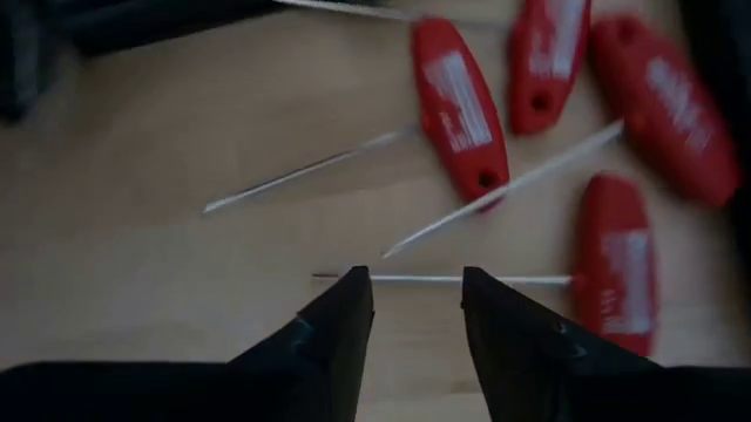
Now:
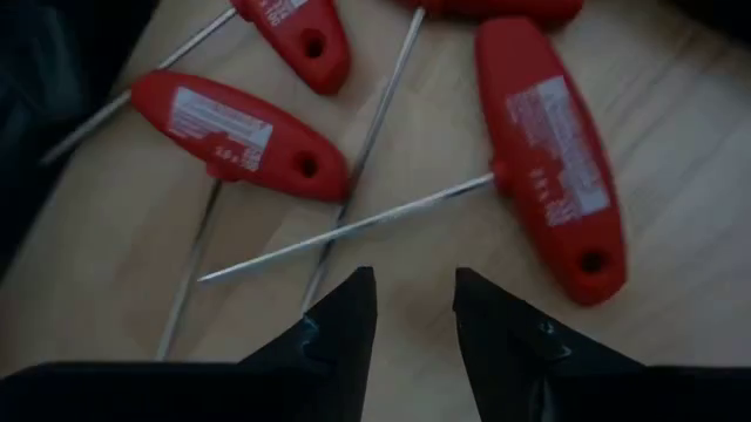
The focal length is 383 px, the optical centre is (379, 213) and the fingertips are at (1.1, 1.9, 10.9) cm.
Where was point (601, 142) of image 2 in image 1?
[656, 286]
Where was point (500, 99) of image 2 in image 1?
[598, 231]
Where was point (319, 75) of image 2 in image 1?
[527, 122]
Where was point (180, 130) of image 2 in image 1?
[432, 78]
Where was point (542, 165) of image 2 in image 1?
[613, 289]
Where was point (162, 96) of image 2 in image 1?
[441, 46]
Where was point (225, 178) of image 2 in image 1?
[427, 134]
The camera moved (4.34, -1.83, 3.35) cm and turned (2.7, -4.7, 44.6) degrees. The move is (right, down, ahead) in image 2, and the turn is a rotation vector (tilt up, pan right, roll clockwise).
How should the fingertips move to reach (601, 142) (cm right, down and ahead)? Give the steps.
In image 1: (656, 286)
Lens distortion: small
With the camera's turn undone = (656, 286) rotated by (-2.7, 4.7, -44.6) degrees = (679, 66)
Parallax in x = 679 - 601 = 78 px
Pixels from centre = 679 - 379 = 300 px
Depth = (focal length · move right - pixels from centre · move ahead) / parallax = (383 · 4.34 - 300 · 3.35) / 78 = (1662.22 - 1005) / 78 = 657.22 / 78 = 8.4 cm
Right of the camera = (x - centre x) · depth / focal length = (601 - 379) · 8.4 / 383 = 4.9 cm
Down from the camera = (y - centre y) · depth / focal length = (142 - 213) · 8.4 / 383 = -1.6 cm
From the fingertips = (right, down, depth) - fingertips = (4.9, -1.6, 8.4) - (1.1, 1.9, 10.9) = (3.8, -3.5, -2.5) cm
Between the fingers? no
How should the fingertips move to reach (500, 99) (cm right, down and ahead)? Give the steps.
In image 1: (598, 231)
Lens distortion: small
With the camera's turn undone = (598, 231) rotated by (-2.7, 4.7, -44.6) degrees = (590, 71)
Parallax in x = 590 - 500 = 90 px
Pixels from centre = 590 - 379 = 211 px
Depth = (focal length · move right - pixels from centre · move ahead) / parallax = (383 · 4.34 - 211 · 3.35) / 90 = (1662.22 - 706.85) / 90 = 955.37 / 90 = 10.6 cm
Right of the camera = (x - centre x) · depth / focal length = (500 - 379) · 10.6 / 383 = 3.3 cm
Down from the camera = (y - centre y) · depth / focal length = (99 - 213) · 10.6 / 383 = -3.2 cm
From the fingertips = (right, down, depth) - fingertips = (3.3, -3.2, 10.6) - (1.1, 1.9, 10.9) = (2.2, -5.1, -0.3) cm
Between the fingers? no
